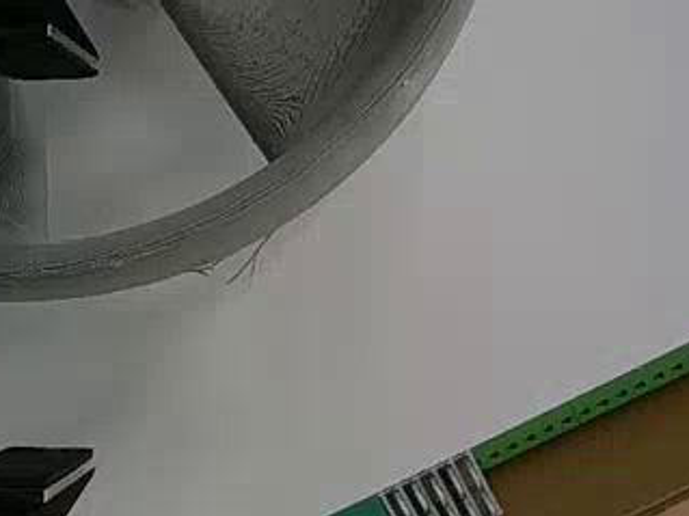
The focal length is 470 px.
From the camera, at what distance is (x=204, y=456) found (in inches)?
9.48

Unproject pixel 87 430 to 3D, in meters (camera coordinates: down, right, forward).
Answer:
(0.091, -0.135, 0.239)

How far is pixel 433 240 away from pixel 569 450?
1097 millimetres

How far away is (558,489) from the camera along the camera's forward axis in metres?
1.020

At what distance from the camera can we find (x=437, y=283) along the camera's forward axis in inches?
9.20

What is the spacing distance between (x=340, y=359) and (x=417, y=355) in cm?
3.9

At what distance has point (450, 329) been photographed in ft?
0.773

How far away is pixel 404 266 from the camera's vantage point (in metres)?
0.233

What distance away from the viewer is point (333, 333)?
23.6 cm

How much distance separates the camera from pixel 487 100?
22.5 cm

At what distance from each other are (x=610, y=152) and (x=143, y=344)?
250 mm

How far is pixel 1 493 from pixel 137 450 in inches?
6.00

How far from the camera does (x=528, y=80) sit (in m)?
0.225

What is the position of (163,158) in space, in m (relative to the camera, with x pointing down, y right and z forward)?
(-0.049, -0.090, 0.227)

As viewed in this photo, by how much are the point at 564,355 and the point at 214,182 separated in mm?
196

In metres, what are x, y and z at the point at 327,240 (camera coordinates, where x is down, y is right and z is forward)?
(-0.008, -0.009, 0.231)

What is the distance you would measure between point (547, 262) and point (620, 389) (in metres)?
1.127

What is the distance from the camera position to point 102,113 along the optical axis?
0.225m
